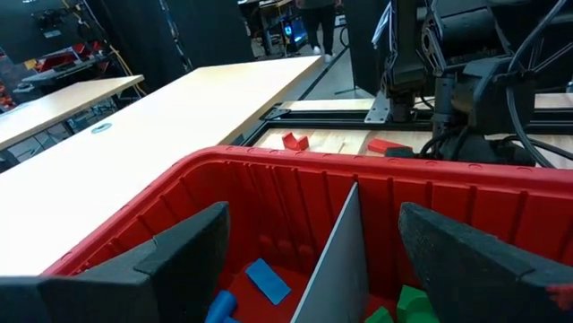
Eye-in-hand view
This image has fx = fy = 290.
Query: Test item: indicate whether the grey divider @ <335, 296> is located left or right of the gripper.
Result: Right
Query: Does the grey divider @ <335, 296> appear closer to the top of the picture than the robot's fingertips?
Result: No
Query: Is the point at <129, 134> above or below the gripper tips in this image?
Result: Above
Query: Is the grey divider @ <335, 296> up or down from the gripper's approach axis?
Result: Down
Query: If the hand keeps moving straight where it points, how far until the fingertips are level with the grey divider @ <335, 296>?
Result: Around 0.095 m
